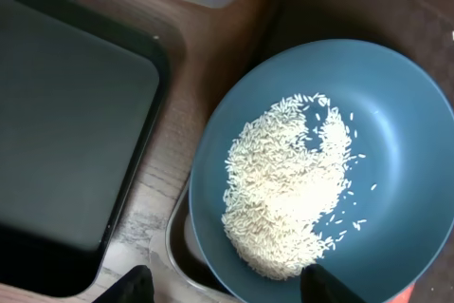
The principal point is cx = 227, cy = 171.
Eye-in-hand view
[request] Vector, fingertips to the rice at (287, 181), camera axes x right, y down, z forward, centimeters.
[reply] (4.9, -2.5, 15.4)
